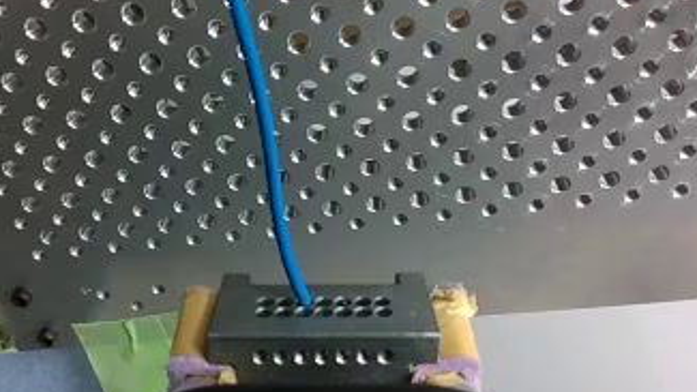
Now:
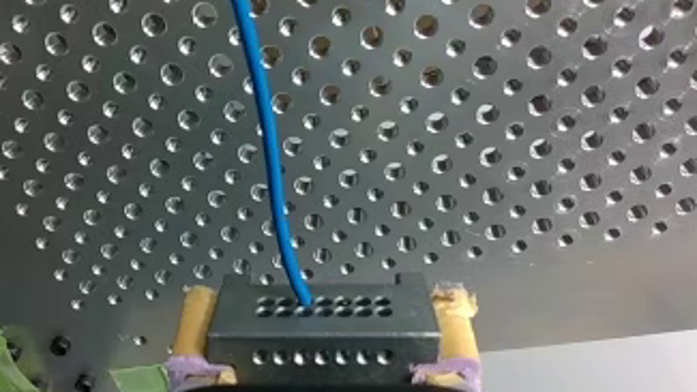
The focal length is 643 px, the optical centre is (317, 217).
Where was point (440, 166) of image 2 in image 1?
[412, 123]
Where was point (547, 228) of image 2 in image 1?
[518, 192]
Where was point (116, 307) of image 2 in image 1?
[82, 261]
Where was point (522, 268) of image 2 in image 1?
[492, 233]
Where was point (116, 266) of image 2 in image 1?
[78, 217]
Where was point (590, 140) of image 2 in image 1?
[565, 101]
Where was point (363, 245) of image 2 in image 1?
[332, 204]
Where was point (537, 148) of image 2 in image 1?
[511, 109]
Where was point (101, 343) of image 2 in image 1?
[64, 297]
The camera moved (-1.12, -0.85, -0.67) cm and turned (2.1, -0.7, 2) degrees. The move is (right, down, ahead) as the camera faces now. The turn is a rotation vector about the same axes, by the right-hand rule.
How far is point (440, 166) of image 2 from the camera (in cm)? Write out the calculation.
Match in image 1: (412, 123)
Lens distortion: small
Corrected for the turn = (412, 123) rotated by (-2.1, 0.7, -2) degrees = (417, 143)
Disparity in x = 417 - 440 = -23 px
Pixels from centre = 417 - 317 = 100 px
Depth = (focal length * move right - pixels from centre * move ahead) / disparity = (643 * (-1.12) - 100 * (-0.67)) / (-23) = (-720.16 - (-67)) / (-23) = -653.16 / (-23) = 28.4 cm
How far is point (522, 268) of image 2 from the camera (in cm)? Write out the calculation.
Match in image 1: (492, 233)
Lens distortion: small
Corrected for the turn = (492, 233) rotated by (-2.1, 0.7, -2) degrees = (502, 250)
Disparity in x = 502 - 522 = -20 px
Pixels from centre = 502 - 317 = 185 px
Depth = (focal length * move right - pixels from centre * move ahead) / disparity = (643 * (-1.12) - 185 * (-0.67)) / (-20) = (-720.16 - (-123.95)) / (-20) = -596.21 / (-20) = 29.8 cm
